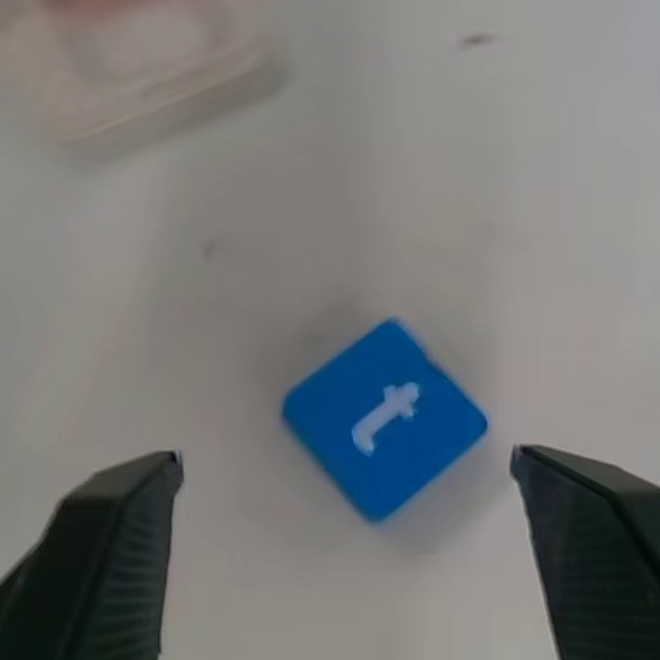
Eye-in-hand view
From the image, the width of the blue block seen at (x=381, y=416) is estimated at 0.03 m.
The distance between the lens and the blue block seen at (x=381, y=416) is 0.15 m.
